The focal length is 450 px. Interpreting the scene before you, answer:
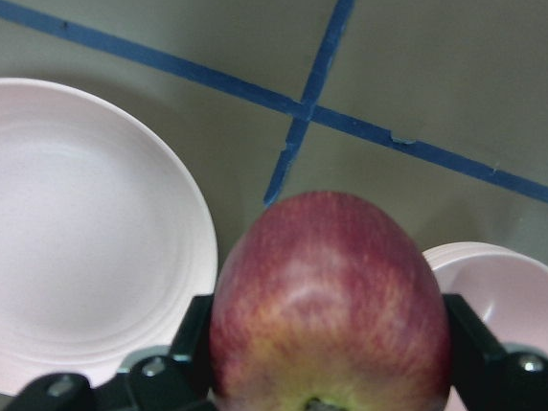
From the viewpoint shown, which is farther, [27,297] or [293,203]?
[27,297]

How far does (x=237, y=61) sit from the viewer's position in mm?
254

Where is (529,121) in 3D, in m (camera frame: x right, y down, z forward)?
(0.157, -0.052, 0.268)

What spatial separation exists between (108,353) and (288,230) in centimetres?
22.1

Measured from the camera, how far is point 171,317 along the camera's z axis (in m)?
0.288

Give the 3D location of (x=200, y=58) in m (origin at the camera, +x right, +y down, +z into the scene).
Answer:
(-0.041, -0.082, 0.253)

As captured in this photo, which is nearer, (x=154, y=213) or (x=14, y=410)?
(x=14, y=410)

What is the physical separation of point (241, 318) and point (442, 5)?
21.6 centimetres

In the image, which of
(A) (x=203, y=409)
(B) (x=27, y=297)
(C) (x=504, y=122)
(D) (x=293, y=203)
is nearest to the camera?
(A) (x=203, y=409)

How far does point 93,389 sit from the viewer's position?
10.7cm

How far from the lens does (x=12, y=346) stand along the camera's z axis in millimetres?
296

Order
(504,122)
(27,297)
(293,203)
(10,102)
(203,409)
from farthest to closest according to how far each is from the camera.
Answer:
1. (27,297)
2. (504,122)
3. (10,102)
4. (293,203)
5. (203,409)

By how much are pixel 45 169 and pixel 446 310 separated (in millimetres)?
231

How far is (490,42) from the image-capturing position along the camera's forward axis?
0.253 meters

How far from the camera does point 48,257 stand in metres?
0.283

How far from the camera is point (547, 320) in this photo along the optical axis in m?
0.268

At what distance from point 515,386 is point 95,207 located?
0.243 metres

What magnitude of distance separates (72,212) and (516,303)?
0.280 m

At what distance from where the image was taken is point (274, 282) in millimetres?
119

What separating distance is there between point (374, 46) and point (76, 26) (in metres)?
0.164

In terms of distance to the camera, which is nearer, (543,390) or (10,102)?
(543,390)

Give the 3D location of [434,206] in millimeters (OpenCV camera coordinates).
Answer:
(103, 1, 285)

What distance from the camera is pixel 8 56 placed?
250 mm
